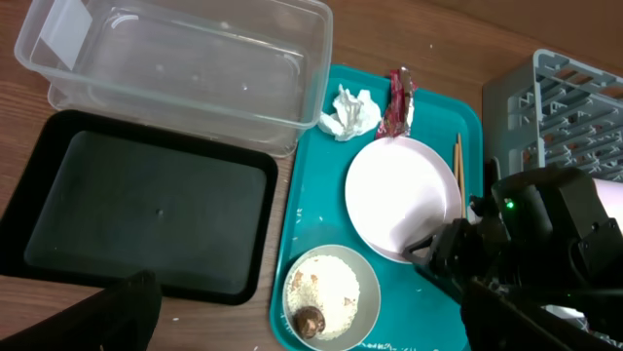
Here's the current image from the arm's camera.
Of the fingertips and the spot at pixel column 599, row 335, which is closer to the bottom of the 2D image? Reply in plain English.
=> The spot at pixel column 599, row 335 is closer to the bottom edge than the fingertips.
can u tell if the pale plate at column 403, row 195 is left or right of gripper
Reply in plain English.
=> Should be right.
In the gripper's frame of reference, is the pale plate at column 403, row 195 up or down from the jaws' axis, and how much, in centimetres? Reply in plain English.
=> Go 16.4 cm down.
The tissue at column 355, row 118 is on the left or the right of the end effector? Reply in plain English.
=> My answer: right.
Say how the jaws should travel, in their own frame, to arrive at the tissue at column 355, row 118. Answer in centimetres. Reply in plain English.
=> Using the gripper's own axes, the move from the fingertips to the tissue at column 355, row 118 is 6.2 cm to the right, 5.4 cm down and 37.8 cm forward.
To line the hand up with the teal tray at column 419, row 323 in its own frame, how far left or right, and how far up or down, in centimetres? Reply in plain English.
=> You'd move 14.6 cm to the right and 29.8 cm down.
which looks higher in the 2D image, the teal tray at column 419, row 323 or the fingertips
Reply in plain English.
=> The fingertips are higher in the 2D image.
